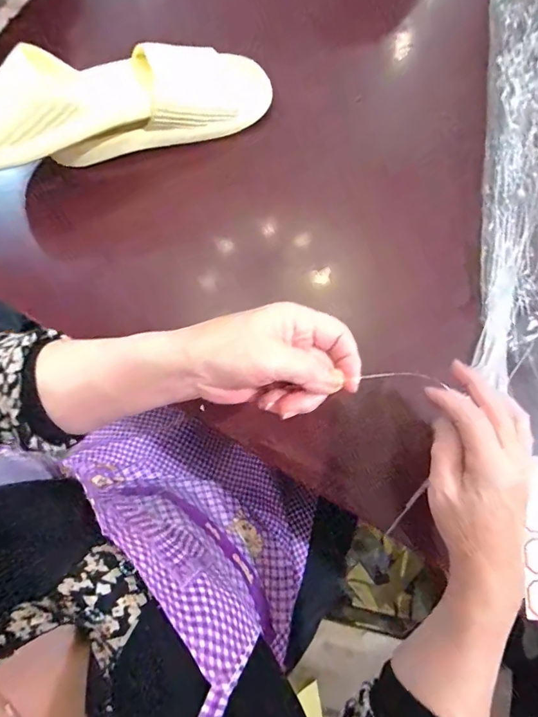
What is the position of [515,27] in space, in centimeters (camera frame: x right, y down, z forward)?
(28.5, -38.1, 46.1)

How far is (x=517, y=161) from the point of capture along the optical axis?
1.375ft

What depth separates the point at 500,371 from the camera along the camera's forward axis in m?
0.371

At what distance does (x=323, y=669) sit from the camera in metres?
0.619

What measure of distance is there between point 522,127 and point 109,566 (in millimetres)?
559

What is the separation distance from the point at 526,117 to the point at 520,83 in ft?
0.161

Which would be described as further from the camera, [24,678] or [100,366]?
[100,366]

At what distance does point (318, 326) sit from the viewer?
275 mm

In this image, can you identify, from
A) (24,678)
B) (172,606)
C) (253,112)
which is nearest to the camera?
(24,678)

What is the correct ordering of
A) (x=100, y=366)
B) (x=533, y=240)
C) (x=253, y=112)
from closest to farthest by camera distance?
1. (x=100, y=366)
2. (x=533, y=240)
3. (x=253, y=112)

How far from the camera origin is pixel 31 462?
31.9cm

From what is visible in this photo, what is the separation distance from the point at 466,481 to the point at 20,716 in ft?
0.839

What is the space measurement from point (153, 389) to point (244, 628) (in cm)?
17.7

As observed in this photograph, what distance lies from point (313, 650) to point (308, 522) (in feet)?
0.851

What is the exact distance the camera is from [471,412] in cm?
27.2

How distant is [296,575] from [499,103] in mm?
605

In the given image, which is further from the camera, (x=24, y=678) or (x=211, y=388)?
(x=211, y=388)

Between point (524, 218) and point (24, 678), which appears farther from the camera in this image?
point (524, 218)

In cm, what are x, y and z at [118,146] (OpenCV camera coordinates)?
(-16.3, -23.3, 47.4)

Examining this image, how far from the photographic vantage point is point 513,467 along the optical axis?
25.3 cm

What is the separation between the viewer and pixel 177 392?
0.295 meters

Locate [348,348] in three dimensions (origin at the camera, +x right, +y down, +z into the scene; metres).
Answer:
(0.055, -0.006, 0.275)

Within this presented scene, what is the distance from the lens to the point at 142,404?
0.315 metres
